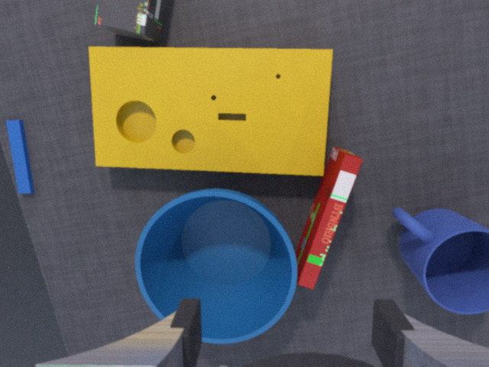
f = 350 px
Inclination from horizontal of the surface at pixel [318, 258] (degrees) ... 0 degrees
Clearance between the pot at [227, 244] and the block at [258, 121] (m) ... 0.016 m
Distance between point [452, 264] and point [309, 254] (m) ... 0.163 m
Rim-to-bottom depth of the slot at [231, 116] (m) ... 0.011 m
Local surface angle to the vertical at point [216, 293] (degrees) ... 25 degrees
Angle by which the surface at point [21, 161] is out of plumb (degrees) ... 89 degrees
